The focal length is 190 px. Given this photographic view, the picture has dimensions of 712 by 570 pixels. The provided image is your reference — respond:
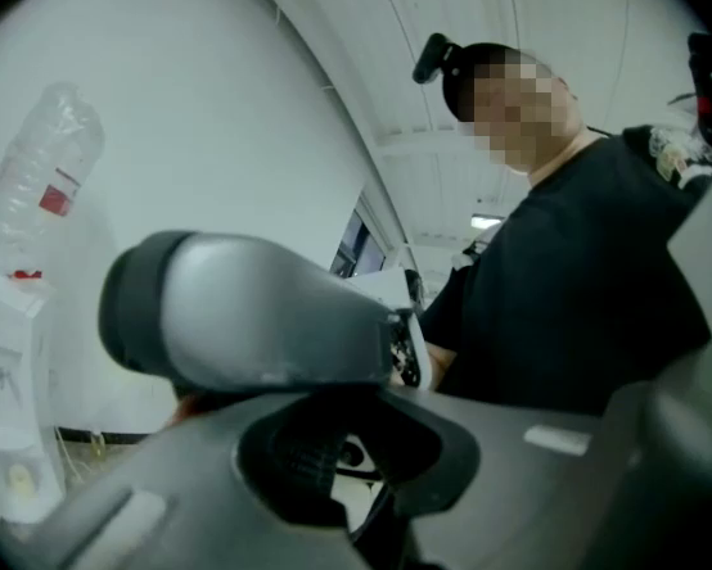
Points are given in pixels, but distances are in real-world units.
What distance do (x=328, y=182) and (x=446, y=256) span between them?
2.698m

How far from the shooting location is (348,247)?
95.06 inches

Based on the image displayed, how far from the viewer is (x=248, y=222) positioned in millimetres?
954

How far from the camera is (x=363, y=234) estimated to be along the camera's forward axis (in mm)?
2616

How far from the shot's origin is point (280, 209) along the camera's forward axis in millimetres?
1119

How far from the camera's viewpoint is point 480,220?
1794 millimetres

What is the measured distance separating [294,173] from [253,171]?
31.1 centimetres

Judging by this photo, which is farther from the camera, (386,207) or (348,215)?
(386,207)

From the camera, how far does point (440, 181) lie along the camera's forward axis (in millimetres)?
1952

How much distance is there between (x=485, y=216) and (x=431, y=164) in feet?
2.525

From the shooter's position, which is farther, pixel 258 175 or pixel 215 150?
pixel 258 175

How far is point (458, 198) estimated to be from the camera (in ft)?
6.820

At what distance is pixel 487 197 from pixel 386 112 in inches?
55.35

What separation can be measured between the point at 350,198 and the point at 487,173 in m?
1.413

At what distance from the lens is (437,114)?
1234mm

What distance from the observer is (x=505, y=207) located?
1867 millimetres

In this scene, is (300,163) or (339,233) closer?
(300,163)

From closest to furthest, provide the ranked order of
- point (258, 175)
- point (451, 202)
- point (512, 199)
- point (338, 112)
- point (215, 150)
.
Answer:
point (215, 150) < point (258, 175) < point (338, 112) < point (512, 199) < point (451, 202)

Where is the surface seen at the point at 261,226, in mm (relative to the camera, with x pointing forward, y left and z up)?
(1031, 549, 345)

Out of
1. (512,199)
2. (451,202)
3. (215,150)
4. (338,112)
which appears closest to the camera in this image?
(215,150)

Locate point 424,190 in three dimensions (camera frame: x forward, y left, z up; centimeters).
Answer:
(216.9, -84.4, 114.7)

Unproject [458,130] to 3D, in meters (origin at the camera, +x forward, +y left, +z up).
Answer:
(1.294, -0.887, 1.316)

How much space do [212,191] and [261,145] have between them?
40.4 centimetres
